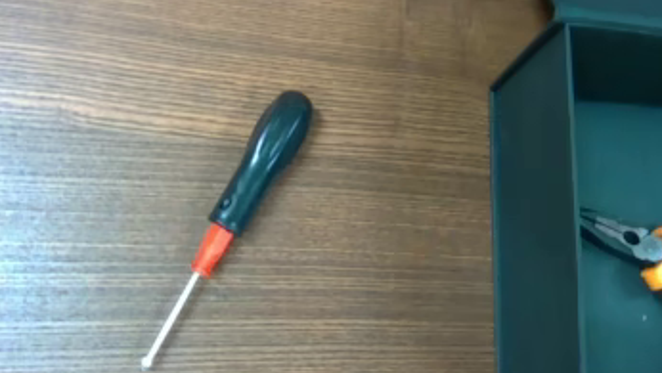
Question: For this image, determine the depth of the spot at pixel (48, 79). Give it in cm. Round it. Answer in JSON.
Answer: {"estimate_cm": 31}

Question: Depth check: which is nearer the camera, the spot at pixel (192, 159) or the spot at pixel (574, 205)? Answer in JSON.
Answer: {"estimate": "spot at pixel (574, 205)"}

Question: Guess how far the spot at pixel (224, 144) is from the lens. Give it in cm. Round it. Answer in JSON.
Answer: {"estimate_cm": 32}

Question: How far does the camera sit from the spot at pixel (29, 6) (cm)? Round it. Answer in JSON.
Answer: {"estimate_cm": 32}

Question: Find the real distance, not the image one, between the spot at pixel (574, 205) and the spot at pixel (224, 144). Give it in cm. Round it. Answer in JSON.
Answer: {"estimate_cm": 17}

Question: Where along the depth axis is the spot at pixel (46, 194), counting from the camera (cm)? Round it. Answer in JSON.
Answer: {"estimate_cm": 30}

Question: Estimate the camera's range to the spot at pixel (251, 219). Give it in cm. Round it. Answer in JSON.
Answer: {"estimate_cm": 31}

